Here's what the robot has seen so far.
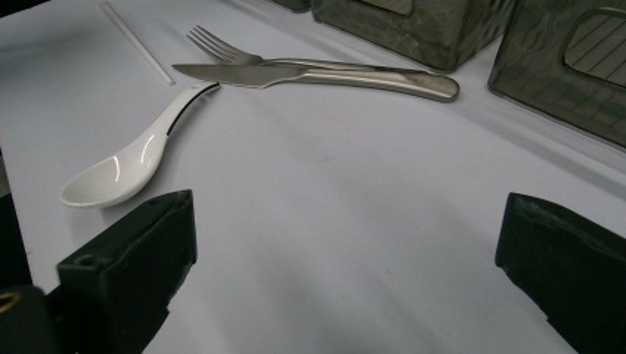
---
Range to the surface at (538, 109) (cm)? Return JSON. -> {"answer_cm": 19.0}
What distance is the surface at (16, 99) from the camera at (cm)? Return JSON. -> {"answer_cm": 28.3}
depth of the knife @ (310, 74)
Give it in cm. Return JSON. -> {"answer_cm": 23.4}
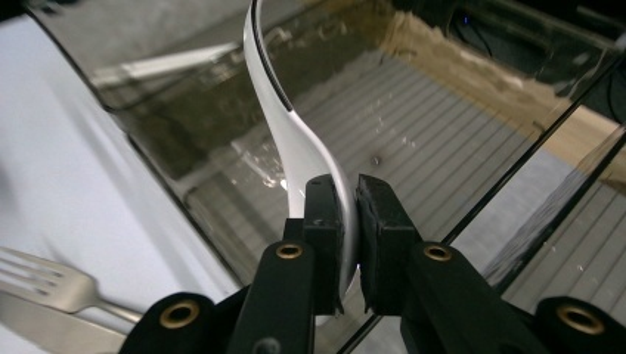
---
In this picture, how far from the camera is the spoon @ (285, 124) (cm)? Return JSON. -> {"answer_cm": 13.6}
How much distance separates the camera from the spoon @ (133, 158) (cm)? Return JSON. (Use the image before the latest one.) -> {"answer_cm": 20.2}
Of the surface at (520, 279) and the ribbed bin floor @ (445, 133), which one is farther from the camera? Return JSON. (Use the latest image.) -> {"answer": "ribbed bin floor @ (445, 133)"}
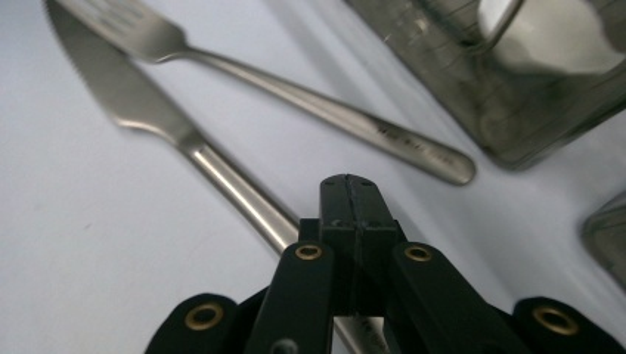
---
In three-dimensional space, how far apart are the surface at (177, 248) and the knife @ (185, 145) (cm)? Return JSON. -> {"answer_cm": 3.9}
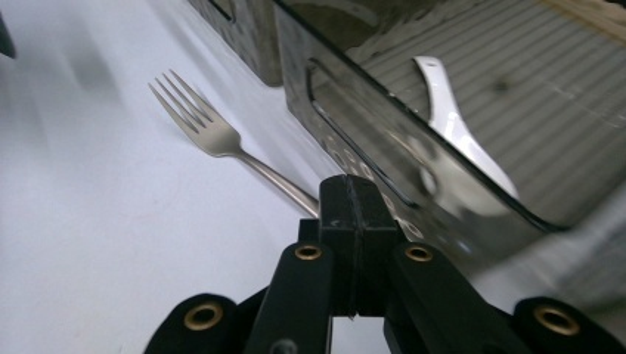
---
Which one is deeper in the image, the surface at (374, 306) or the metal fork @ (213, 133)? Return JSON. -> {"answer": "metal fork @ (213, 133)"}
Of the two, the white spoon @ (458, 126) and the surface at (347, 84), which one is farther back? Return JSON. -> {"answer": "white spoon @ (458, 126)"}
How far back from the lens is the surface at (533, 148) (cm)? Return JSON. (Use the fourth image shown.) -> {"answer_cm": 18.8}
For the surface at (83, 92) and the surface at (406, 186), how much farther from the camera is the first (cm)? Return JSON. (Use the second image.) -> {"answer_cm": 6.3}
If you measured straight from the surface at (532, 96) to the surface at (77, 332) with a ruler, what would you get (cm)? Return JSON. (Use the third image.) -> {"answer_cm": 16.0}
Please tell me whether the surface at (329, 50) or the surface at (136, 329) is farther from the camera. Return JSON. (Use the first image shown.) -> {"answer": "surface at (329, 50)"}
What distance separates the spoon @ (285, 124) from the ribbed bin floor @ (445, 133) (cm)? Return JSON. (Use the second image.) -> {"answer_cm": 16.6}
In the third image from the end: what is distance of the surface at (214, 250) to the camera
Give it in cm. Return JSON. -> {"answer_cm": 20.8}
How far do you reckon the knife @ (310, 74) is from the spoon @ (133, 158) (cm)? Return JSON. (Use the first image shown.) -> {"answer_cm": 13.3}
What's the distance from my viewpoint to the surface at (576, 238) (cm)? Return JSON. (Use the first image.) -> {"answer_cm": 6.7}
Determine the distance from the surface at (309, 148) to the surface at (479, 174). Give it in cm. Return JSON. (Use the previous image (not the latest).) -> {"answer_cm": 6.2}
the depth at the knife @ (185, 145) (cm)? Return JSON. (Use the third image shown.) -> {"answer_cm": 12.4}
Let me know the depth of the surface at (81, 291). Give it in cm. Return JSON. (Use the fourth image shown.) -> {"answer_cm": 15.6}
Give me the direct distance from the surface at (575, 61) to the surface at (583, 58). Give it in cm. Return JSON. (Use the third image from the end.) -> {"answer_cm": 0.5}
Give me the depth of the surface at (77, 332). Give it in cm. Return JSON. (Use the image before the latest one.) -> {"answer_cm": 10.6}
